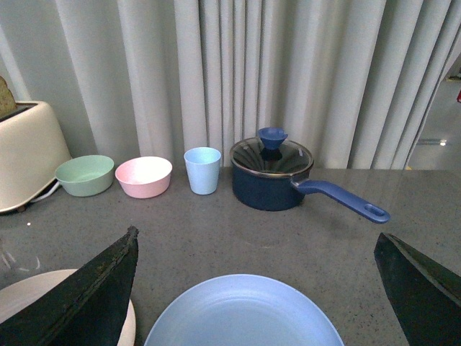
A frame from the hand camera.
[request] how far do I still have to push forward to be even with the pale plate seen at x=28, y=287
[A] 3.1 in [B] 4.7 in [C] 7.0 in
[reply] C
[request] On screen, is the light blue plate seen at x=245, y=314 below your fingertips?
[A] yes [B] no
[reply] A
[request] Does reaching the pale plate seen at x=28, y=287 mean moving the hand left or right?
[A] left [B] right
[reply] A
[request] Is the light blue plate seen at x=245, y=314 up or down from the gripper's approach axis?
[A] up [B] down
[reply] B
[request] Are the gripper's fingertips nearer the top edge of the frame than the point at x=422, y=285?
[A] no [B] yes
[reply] B
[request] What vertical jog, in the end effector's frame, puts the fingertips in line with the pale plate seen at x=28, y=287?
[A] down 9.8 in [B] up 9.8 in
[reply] A
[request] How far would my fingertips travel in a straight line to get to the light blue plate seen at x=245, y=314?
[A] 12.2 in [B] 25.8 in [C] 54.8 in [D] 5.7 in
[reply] A
